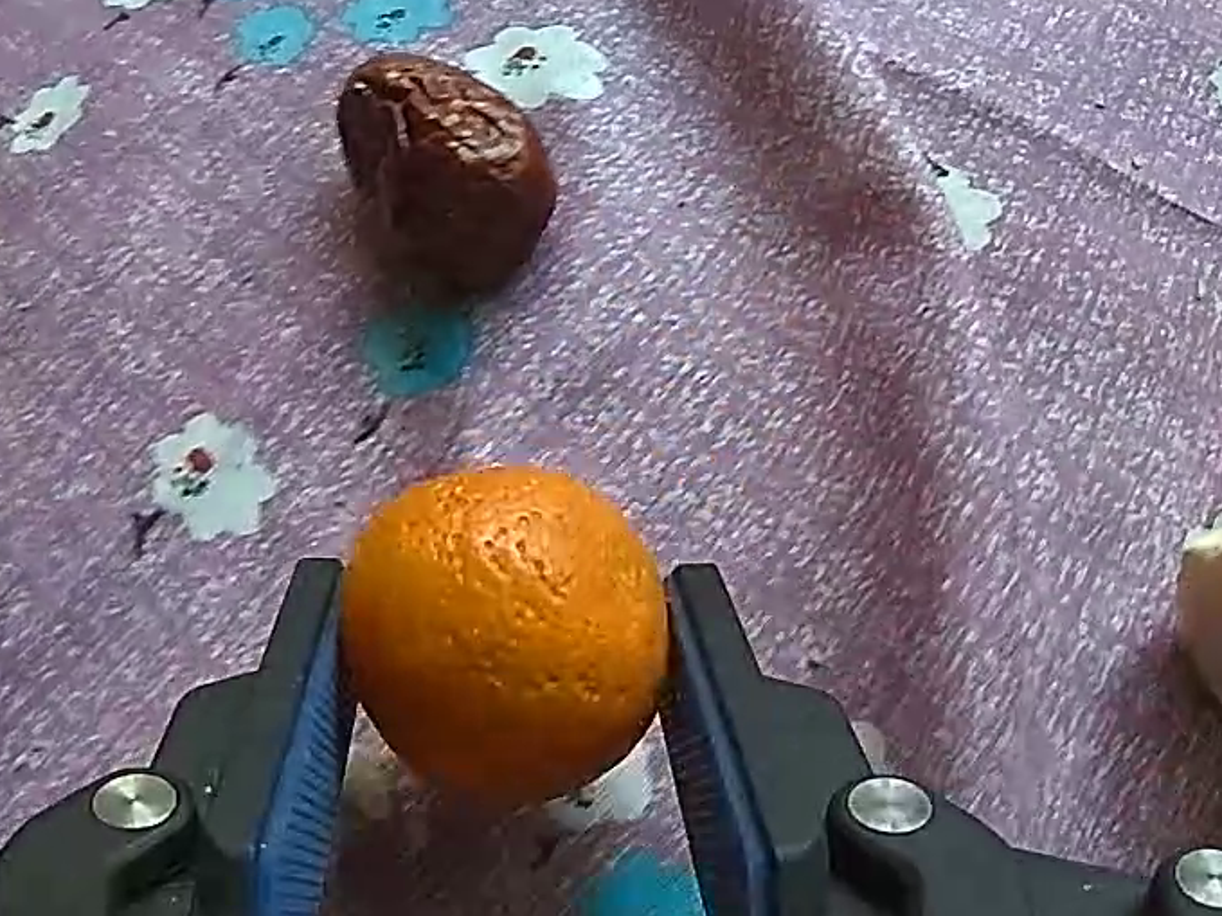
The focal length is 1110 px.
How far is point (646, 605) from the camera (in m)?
0.107
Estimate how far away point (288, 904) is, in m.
0.077
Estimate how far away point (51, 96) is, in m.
0.223
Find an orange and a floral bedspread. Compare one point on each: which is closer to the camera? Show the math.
Orange: at (508, 641), depth ≈ 10.0 cm
Floral bedspread: at (1077, 130), depth ≈ 18.0 cm
Depths: 10.0 < 18.0
Answer: orange
